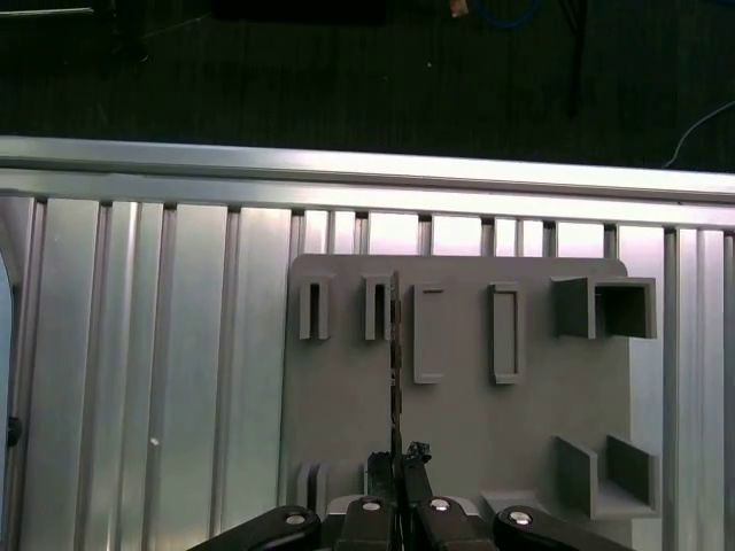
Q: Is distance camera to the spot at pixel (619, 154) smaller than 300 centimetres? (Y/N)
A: Y
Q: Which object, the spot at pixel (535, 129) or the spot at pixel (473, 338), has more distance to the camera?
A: spot at pixel (535, 129)
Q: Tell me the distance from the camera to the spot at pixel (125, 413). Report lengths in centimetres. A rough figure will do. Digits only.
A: 27
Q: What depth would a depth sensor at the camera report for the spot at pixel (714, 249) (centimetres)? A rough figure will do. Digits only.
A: 29
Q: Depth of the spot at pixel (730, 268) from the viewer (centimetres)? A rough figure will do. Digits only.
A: 29
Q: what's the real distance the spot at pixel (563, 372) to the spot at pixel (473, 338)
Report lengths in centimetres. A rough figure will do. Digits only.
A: 6
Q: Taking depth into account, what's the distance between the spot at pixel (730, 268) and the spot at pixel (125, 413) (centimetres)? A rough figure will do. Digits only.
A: 39
